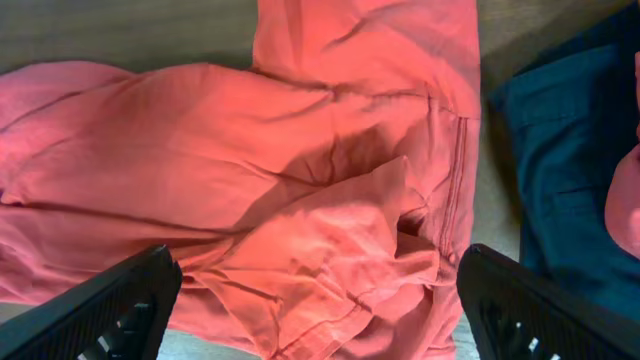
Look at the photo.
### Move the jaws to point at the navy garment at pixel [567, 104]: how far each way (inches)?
Right 6.7 in, then up 1.0 in

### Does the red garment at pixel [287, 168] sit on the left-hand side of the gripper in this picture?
Yes

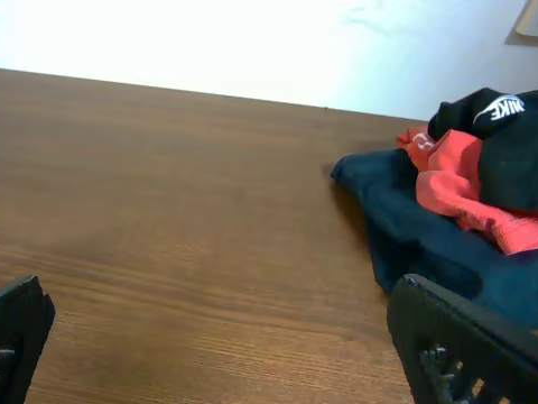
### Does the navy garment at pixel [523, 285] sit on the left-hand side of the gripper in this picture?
No

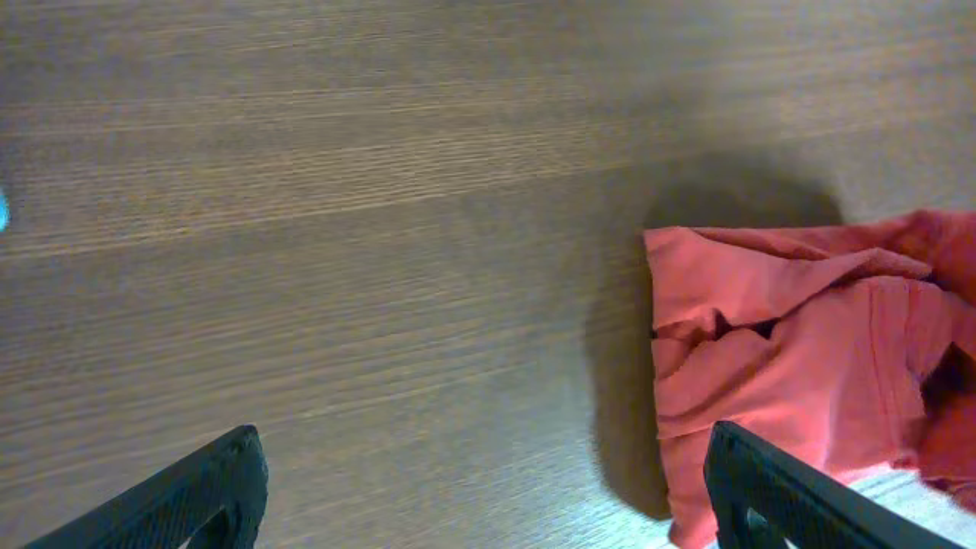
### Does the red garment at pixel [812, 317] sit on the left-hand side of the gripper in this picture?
No

